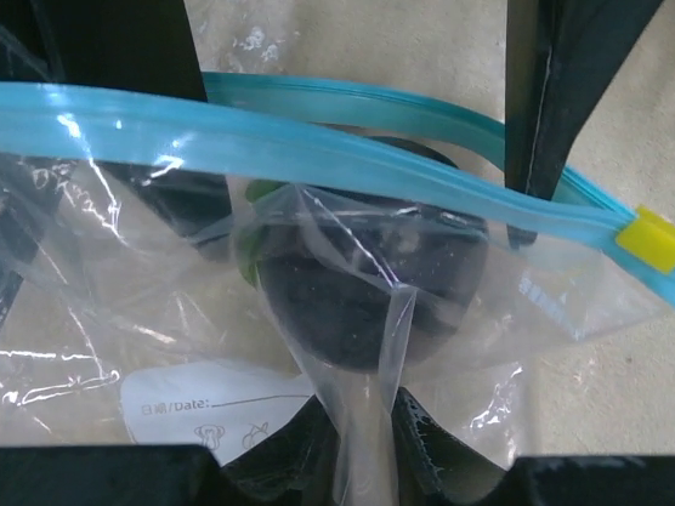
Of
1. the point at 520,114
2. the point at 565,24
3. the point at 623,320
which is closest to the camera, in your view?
the point at 565,24

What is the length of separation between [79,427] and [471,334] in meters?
0.142

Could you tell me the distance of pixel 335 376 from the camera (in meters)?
0.139

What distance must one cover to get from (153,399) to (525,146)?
149 mm

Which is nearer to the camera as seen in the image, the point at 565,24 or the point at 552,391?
the point at 565,24

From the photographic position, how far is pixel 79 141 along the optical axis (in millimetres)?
97

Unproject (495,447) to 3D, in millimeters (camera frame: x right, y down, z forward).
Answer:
(54, 67, 176)

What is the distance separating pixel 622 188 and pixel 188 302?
155 mm

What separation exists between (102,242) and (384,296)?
10.6 cm

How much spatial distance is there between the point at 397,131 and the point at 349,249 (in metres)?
0.054

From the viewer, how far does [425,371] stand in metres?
0.176

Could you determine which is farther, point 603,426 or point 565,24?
point 603,426

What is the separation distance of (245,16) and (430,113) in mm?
82

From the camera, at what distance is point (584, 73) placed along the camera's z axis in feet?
0.279

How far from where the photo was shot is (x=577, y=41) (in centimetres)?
8.0

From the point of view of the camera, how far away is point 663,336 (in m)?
0.172

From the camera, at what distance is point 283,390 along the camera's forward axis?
17.8cm

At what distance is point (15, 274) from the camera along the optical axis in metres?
0.191

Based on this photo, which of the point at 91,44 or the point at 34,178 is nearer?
the point at 91,44

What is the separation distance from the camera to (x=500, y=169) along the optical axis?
0.531ft

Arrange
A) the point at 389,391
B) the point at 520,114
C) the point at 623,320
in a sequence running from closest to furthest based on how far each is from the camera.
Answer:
the point at 520,114, the point at 389,391, the point at 623,320

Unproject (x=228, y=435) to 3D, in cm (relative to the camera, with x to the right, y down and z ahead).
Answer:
(-3.6, 6.1, 17.8)

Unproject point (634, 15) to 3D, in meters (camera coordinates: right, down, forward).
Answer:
(0.044, -0.036, 0.076)
